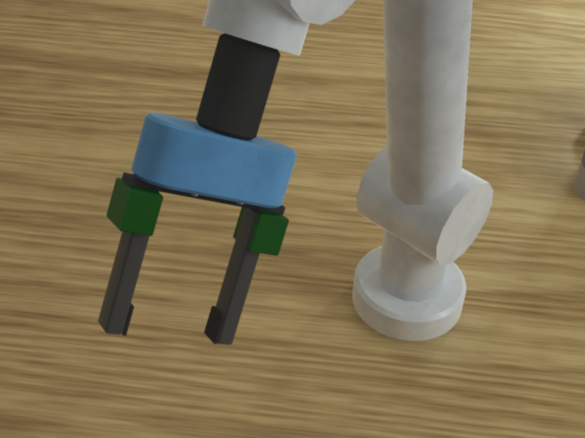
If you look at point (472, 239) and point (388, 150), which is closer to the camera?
point (388, 150)

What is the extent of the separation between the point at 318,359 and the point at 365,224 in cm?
20.8

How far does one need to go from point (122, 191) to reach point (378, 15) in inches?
35.48

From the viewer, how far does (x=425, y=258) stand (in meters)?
0.834

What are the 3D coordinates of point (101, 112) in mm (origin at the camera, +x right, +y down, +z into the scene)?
(-249, -139, 1157)

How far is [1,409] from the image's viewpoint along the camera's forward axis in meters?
0.800

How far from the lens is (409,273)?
0.848 metres

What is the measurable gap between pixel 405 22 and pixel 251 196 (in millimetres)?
175

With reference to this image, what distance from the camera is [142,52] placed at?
4.184ft

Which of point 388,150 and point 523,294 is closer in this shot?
point 388,150

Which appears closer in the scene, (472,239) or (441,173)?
(441,173)

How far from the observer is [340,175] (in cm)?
107.6

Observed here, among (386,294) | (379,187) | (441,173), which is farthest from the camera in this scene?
(386,294)

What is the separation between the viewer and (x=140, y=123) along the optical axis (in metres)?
1.143

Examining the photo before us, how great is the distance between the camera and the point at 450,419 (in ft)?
2.660

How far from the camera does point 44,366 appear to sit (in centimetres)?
83.9

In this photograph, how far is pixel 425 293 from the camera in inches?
34.16

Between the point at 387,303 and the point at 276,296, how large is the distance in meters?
0.120

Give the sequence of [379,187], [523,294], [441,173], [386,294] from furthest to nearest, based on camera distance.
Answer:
[523,294] → [386,294] → [379,187] → [441,173]

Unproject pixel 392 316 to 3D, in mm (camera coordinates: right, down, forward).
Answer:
(97, 95, 861)

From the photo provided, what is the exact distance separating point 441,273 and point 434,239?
3.57 inches

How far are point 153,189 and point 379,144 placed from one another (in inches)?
23.36

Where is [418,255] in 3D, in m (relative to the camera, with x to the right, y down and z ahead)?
(0.118, 0.035, 0.833)
